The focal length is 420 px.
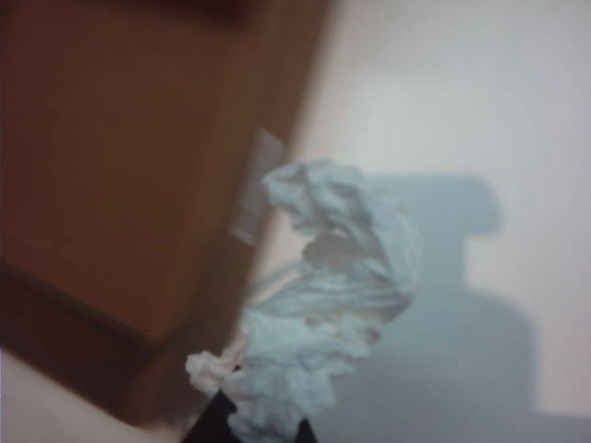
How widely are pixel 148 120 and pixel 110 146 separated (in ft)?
0.082

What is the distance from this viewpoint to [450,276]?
0.174 meters

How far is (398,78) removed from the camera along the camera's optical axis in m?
0.191

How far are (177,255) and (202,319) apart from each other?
0.207ft

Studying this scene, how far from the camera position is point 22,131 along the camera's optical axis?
0.780 feet

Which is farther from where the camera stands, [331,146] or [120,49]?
[120,49]

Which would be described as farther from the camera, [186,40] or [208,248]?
[186,40]

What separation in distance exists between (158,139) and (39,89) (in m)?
0.086

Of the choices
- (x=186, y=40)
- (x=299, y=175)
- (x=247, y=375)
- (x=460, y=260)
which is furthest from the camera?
(x=186, y=40)

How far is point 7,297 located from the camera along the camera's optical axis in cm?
19.9

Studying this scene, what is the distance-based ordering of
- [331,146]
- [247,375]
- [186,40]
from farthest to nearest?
[186,40]
[331,146]
[247,375]

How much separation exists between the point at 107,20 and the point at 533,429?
281 mm

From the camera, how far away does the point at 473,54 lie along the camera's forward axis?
0.603ft

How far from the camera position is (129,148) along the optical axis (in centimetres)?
21.8

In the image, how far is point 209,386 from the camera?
0.356 ft

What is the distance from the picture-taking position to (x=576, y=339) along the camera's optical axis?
0.526 ft

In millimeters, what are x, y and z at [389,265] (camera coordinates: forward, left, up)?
(99, -21, -11)

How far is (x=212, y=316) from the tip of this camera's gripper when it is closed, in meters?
0.063

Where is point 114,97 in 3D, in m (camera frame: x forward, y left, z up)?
(0.224, 0.099, 0.065)

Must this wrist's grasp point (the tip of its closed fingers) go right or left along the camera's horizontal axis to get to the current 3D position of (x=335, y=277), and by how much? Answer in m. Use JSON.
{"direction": "right", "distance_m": 0.017}

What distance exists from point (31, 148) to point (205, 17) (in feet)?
0.396

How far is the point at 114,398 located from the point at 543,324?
6.36 inches

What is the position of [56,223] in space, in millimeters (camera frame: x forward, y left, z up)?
(223, 129, -2)

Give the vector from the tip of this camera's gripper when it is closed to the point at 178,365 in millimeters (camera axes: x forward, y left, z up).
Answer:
(44, 31, -11)

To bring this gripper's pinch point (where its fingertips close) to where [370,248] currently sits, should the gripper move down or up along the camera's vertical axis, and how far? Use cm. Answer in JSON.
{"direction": "up", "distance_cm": 3.0}

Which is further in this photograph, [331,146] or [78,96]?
[78,96]

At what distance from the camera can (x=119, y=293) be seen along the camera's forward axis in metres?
0.207
